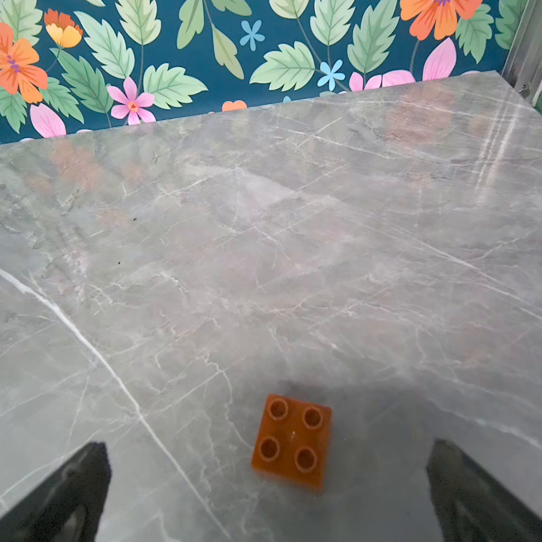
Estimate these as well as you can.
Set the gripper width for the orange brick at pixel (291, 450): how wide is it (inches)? 1.2in
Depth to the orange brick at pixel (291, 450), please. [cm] 14.7cm
